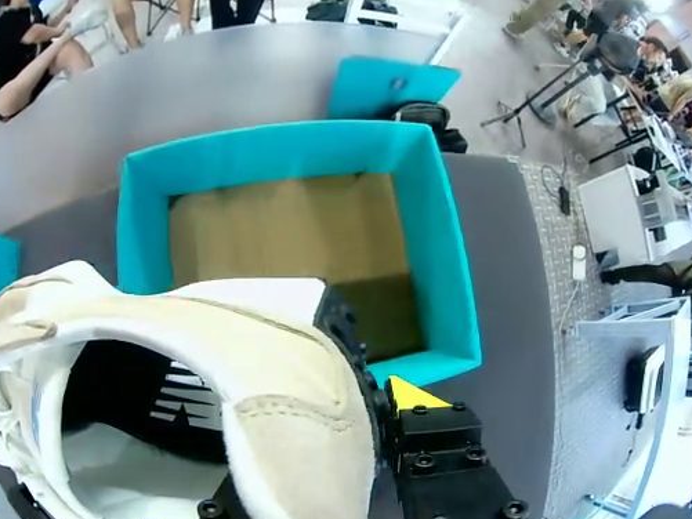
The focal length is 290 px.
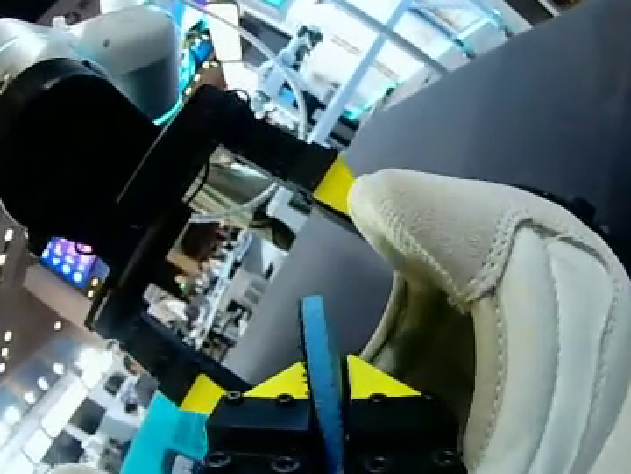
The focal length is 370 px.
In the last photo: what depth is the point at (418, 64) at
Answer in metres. Around 3.704 meters.
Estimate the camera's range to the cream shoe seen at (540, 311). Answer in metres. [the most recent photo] Roughly 0.070 meters from the viewpoint.
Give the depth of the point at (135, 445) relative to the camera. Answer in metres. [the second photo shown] About 0.380 meters from the camera.
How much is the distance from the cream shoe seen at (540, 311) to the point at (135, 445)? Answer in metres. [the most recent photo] About 0.487 meters, straight-line.
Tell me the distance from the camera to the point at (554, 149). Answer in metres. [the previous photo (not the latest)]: It's roughly 1.672 meters from the lens.
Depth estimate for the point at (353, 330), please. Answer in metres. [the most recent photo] Roughly 0.360 meters from the viewpoint.
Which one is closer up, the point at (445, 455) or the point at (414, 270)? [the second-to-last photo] It looks like the point at (445, 455) is nearer.
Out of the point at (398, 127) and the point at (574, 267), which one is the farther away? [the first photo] The point at (574, 267).
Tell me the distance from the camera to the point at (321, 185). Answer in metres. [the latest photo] Approximately 0.148 meters.
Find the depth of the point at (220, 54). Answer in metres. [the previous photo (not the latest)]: That's 0.613 meters.
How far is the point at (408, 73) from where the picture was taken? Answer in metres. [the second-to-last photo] Around 0.801 meters.
